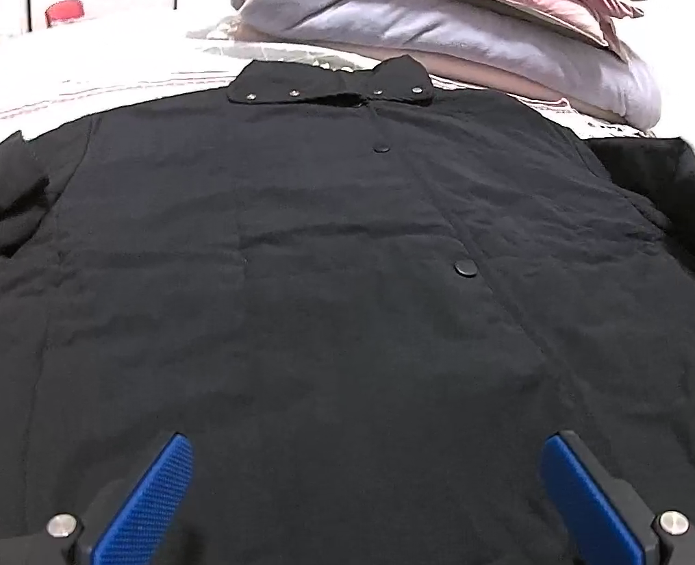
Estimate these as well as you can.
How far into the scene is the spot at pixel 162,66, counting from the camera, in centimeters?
65.4 centimeters.
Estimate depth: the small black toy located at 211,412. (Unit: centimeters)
I can't answer that: there isn't a small black toy in the photo.
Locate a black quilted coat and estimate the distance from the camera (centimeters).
355,311, 19.6 centimeters
